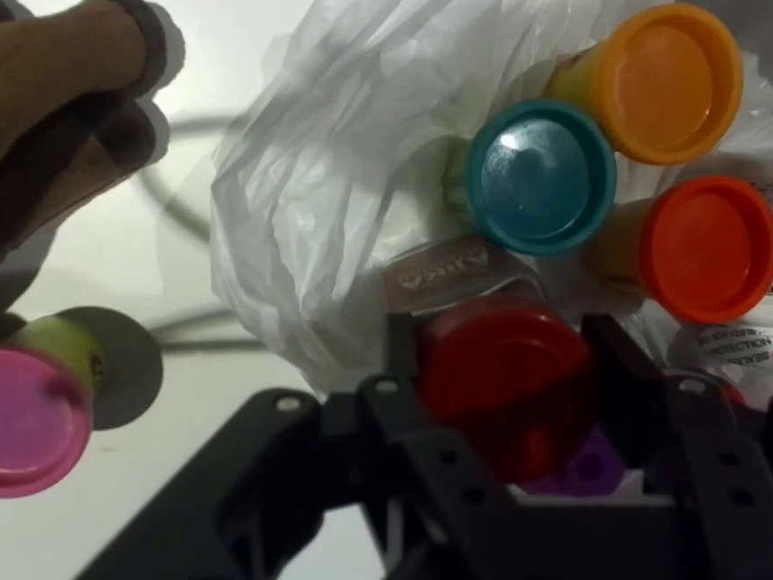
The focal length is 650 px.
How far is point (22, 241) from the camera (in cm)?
24.8
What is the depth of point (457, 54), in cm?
23.2
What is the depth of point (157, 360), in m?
0.266
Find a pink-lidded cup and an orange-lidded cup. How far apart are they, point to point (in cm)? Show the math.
Pink-lidded cup: at (7, 421), depth ≈ 20.9 cm
Orange-lidded cup: at (667, 83), depth ≈ 21.5 cm
Offset in the image plane ≈ 24.2 cm
Depth offset = 21.5 - 20.9 = 0.6 cm
Total distance = √(offset in the image plane² + depth offset²) = √(24.2² + 0.6²) = 24.2 cm
